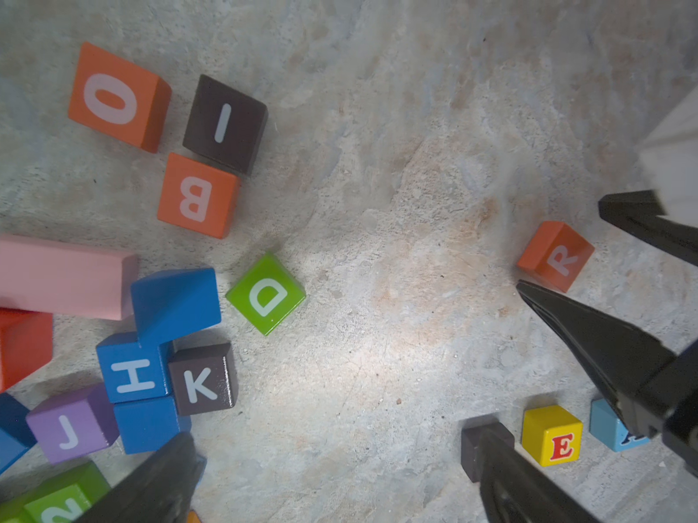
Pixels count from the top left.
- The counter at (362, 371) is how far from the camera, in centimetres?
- The depth is 17.9 cm.
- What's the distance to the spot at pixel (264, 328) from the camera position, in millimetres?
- The depth is 147 mm.
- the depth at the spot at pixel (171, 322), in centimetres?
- Its depth is about 13.5 cm.
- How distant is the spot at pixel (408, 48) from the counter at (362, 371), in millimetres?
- Roughly 167 mm in a straight line.
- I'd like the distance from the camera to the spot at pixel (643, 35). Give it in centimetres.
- Somewhere near 17.5 cm.
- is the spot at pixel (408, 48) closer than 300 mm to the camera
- Yes
